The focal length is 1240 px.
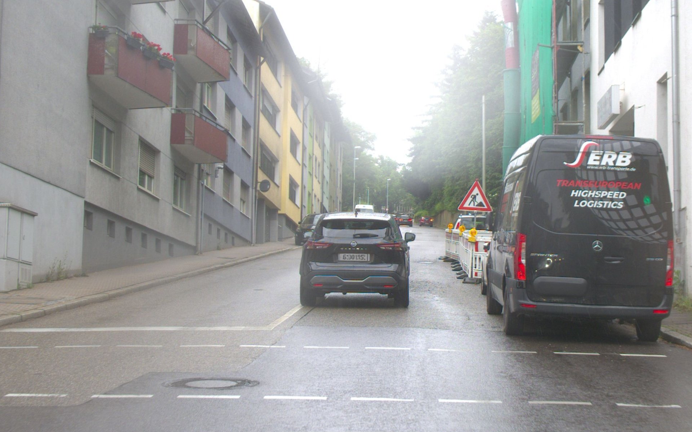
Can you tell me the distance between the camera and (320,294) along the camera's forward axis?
19.8m

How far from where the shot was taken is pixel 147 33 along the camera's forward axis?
33.1m

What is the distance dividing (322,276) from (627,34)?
36.9ft

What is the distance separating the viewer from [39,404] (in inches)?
384

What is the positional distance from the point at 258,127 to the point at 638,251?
142 feet

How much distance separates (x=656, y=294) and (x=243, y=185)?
3812cm

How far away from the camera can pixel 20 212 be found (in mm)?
22062

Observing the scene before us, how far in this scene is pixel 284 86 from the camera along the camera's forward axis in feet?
212

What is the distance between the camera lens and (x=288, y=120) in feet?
223

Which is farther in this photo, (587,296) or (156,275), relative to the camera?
(156,275)

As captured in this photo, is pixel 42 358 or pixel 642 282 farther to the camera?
pixel 642 282

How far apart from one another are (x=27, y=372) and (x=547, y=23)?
2680 centimetres

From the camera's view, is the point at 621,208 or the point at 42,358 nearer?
the point at 42,358

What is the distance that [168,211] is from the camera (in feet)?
119

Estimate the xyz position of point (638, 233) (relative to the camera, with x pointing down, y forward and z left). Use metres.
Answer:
(0.21, 14.82, -3.50)

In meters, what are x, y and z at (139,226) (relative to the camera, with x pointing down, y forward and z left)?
(0.28, 32.79, 5.46)

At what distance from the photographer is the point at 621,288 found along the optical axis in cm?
1485

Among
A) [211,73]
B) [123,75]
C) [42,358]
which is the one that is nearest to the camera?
[42,358]

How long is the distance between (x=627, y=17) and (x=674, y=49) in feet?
18.7

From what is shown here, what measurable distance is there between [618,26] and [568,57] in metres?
3.96

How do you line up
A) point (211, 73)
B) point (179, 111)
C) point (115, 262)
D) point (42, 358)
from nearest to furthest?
1. point (42, 358)
2. point (115, 262)
3. point (179, 111)
4. point (211, 73)

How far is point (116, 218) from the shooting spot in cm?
3028

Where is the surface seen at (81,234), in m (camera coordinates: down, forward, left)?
(0.39, 26.83, 5.73)
